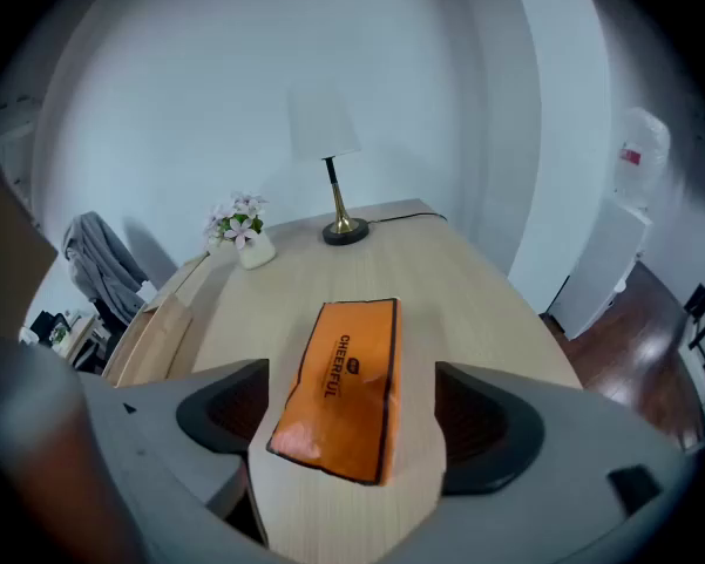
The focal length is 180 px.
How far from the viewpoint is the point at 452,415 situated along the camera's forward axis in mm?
57

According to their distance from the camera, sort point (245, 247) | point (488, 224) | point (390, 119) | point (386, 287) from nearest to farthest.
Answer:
point (386, 287), point (245, 247), point (390, 119), point (488, 224)

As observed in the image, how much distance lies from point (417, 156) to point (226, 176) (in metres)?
0.72

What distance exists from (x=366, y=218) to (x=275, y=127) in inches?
18.17

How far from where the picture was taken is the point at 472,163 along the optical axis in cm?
50.7

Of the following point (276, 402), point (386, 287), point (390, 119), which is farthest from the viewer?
point (390, 119)

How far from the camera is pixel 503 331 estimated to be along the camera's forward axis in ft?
0.59

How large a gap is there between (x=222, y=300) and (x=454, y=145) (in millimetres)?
846

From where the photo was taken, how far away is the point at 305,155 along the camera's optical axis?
316 millimetres

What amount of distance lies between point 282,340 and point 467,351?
244 millimetres

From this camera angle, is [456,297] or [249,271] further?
[249,271]

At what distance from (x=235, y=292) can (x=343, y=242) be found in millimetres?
275

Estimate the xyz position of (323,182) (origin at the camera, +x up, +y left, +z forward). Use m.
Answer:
(0.362, 0.106, 0.586)

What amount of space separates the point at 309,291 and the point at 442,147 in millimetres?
652

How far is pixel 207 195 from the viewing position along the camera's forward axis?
58.7 cm

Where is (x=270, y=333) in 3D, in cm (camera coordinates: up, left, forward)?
(-8.0, 12.7, 25.5)

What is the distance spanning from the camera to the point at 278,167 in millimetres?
547

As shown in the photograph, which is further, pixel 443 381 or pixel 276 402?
pixel 276 402

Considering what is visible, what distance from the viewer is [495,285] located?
23.5 centimetres

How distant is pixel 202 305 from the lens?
13.55 inches

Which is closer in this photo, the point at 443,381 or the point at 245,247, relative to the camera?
the point at 443,381

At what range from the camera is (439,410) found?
0.223ft

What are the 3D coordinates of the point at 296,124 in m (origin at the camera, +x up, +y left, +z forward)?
(0.325, 0.116, 0.284)
